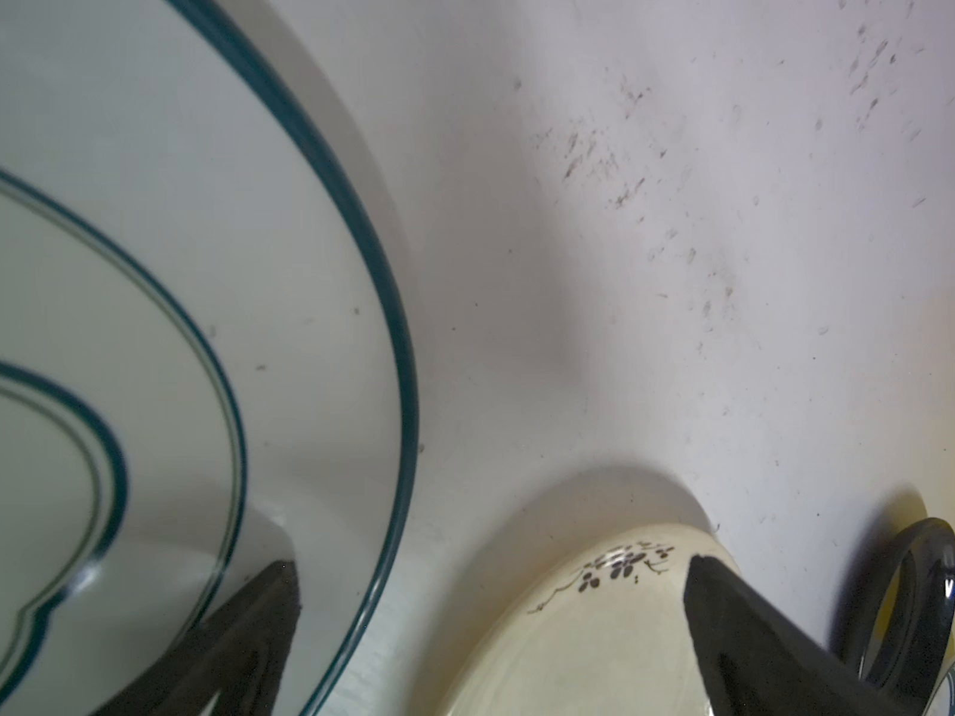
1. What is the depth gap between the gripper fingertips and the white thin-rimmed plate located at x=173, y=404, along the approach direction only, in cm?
0.9 centimeters
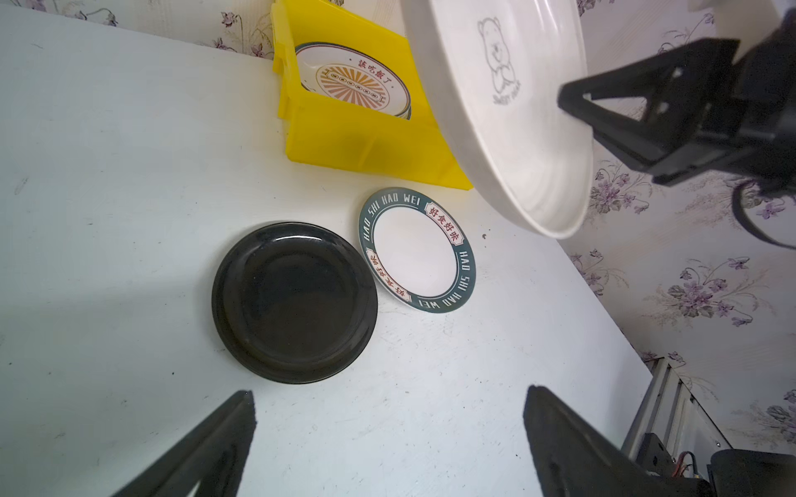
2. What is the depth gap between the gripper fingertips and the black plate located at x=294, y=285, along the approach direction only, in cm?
16.9 centimeters
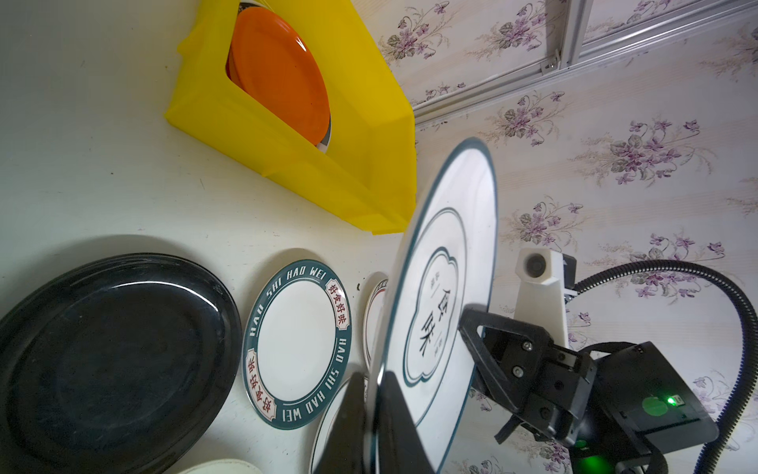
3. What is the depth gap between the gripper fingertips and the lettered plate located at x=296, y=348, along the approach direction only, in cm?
17.4 centimeters
